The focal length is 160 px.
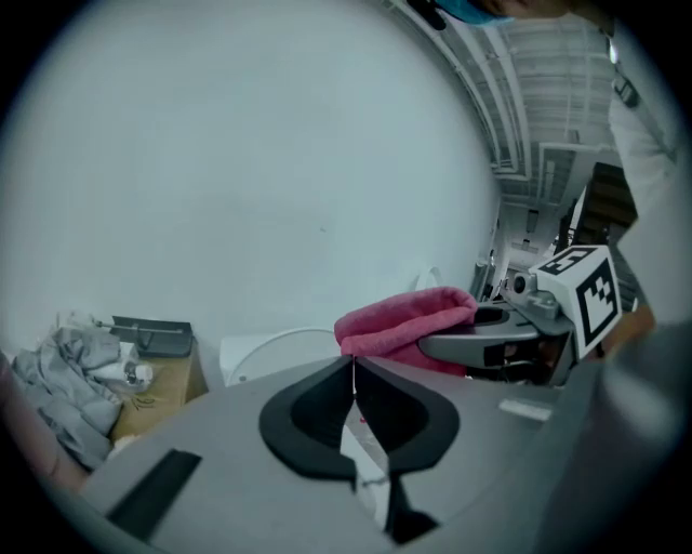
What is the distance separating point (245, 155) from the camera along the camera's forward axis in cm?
36.3

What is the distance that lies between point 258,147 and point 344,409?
0.605 metres

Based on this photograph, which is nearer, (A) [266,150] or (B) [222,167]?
(B) [222,167]

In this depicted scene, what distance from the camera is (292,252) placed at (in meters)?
0.523

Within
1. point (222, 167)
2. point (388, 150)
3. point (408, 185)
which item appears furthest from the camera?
point (408, 185)

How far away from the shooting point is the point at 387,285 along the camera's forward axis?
827mm

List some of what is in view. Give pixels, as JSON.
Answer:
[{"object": "pink cloth", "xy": [406, 321]}]

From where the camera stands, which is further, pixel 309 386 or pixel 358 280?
pixel 358 280

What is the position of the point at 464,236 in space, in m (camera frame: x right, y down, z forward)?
(1.059, -0.352, 1.280)

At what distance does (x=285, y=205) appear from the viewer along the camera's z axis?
1.549 feet

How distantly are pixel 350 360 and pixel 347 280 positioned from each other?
579mm

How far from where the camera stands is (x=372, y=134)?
21.79 inches

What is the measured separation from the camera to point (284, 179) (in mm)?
446

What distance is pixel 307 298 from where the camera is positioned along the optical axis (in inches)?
23.41

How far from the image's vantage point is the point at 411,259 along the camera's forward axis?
2.911 feet

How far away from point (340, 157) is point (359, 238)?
32.1 cm

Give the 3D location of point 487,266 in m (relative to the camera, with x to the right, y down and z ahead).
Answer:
(1.674, -0.101, 1.612)

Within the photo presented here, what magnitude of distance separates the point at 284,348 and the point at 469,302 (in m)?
0.346
